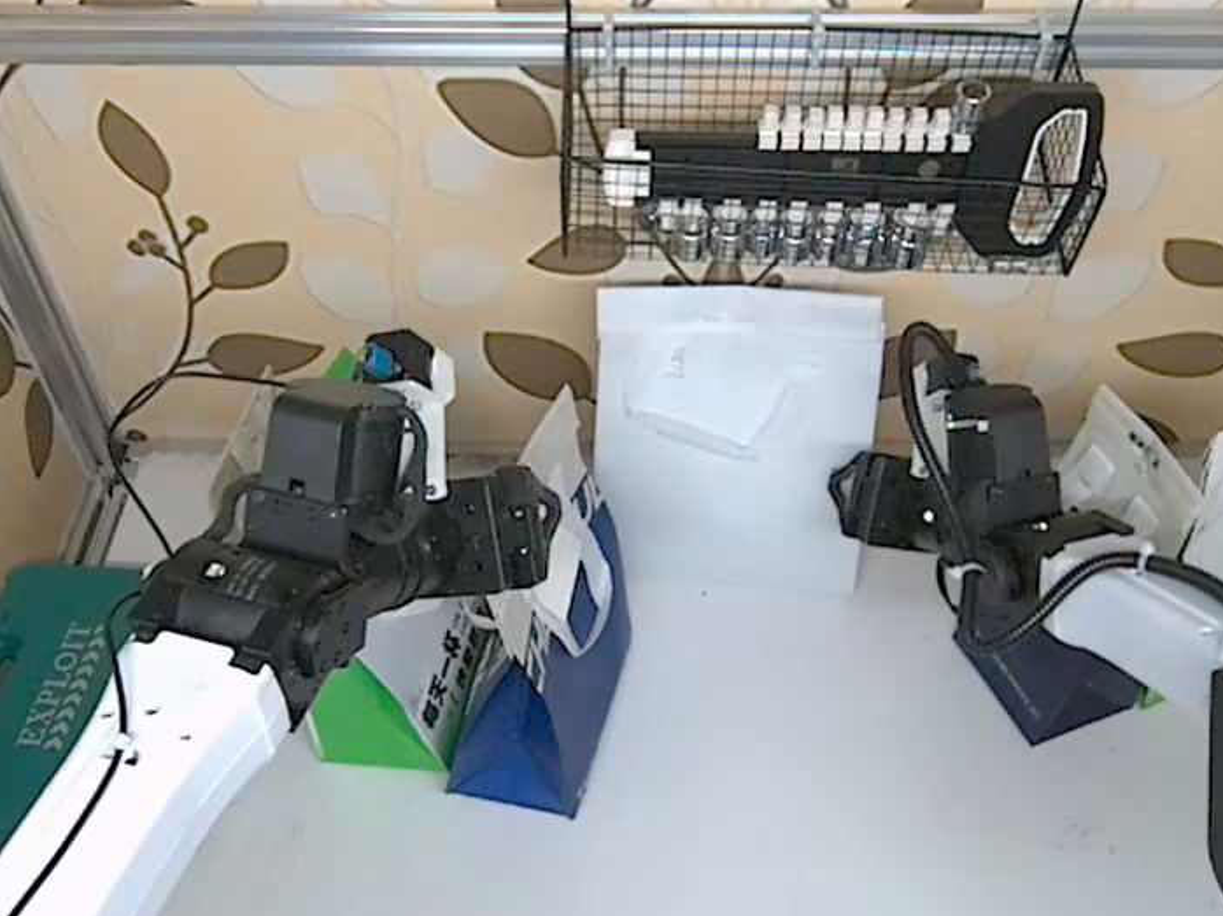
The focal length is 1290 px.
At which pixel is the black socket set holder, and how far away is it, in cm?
(1008, 169), 85.1 cm
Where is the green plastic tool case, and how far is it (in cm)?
(32, 613), 105.0 cm
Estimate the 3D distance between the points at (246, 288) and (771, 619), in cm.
54.2
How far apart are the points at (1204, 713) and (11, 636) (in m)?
0.887
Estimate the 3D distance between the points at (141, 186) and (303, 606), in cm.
66.4
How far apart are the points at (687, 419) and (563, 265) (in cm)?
18.0
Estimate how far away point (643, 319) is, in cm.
103.0
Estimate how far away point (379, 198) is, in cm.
105.7
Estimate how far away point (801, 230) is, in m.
0.896
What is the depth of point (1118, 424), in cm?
88.7
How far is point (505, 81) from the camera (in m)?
0.979
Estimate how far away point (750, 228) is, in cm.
89.6
